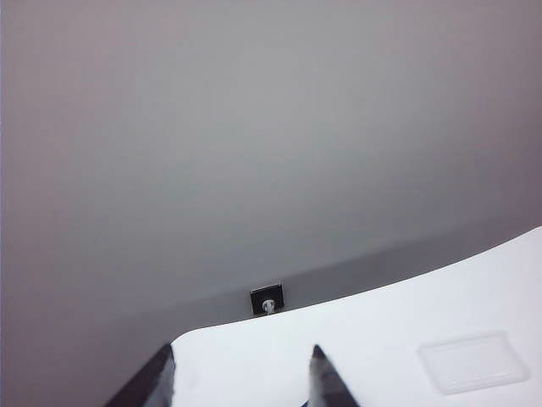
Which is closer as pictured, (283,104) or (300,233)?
(283,104)

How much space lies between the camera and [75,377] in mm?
978

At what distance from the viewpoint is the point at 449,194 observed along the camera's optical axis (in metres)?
0.966

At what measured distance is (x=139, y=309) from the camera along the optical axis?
0.922 m

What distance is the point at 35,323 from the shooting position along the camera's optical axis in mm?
865

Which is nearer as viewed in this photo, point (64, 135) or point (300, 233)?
point (64, 135)

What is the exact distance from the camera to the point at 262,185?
0.831m

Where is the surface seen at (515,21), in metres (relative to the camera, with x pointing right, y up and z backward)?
(0.484, 0.373, -0.784)

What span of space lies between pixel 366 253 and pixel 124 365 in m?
0.695

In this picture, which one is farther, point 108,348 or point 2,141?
point 108,348

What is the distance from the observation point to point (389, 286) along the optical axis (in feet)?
1.967

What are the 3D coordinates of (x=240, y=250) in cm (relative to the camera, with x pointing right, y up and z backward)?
(-8.8, -10.8, -90.4)

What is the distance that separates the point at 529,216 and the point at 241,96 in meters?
0.870

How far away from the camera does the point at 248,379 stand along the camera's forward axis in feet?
1.590

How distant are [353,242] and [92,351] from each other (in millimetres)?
700

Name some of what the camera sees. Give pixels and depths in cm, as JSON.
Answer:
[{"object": "table", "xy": [373, 331], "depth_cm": 53.2}, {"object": "white bolt", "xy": [268, 303], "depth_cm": 100.4}]

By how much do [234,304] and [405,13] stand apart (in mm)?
756

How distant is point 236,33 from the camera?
2.223 feet
